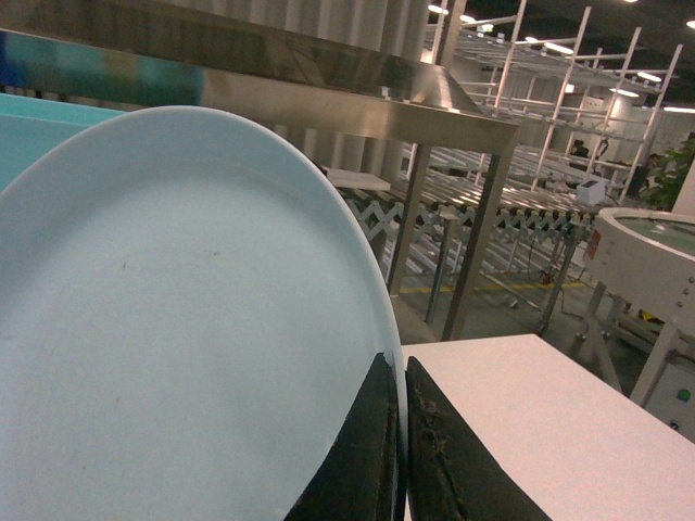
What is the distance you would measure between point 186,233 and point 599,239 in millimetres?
2090

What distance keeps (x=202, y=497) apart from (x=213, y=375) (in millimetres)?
33

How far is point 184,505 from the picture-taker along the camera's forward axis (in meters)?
0.120

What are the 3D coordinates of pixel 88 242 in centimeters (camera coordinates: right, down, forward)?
(-9.1, -1.0, 14.9)

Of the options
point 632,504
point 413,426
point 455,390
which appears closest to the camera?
point 413,426

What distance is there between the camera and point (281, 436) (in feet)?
0.364

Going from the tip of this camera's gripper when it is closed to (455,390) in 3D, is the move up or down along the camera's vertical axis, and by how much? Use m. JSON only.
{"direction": "down", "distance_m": 0.162}

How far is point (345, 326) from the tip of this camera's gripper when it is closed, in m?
0.015

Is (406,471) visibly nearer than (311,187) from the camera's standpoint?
Yes

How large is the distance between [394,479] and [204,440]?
2.64 inches

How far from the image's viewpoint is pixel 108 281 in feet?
0.476

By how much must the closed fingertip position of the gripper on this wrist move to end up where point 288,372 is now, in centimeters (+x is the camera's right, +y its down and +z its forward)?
(-2.6, 0.4, 1.3)

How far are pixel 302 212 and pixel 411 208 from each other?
1.434 meters

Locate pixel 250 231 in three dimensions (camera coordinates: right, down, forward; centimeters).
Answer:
(-3.1, -1.2, 13.2)

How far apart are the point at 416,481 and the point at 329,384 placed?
3.4cm

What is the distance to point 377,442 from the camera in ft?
0.237

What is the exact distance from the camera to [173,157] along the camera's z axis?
13.8cm

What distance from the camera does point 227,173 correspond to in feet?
0.444

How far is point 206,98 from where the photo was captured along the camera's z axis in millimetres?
841

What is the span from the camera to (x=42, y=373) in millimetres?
141

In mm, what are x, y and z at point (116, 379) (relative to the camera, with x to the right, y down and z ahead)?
(-74, 34, 136)

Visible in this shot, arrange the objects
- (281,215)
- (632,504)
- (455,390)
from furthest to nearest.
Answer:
(455,390), (632,504), (281,215)

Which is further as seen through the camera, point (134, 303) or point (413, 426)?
point (134, 303)

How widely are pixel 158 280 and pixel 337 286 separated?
67 mm

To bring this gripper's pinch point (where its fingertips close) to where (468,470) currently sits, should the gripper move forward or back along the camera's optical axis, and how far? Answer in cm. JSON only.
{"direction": "back", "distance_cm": 3.4}

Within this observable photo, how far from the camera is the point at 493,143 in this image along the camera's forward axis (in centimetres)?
106.5

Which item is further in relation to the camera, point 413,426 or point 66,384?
point 66,384
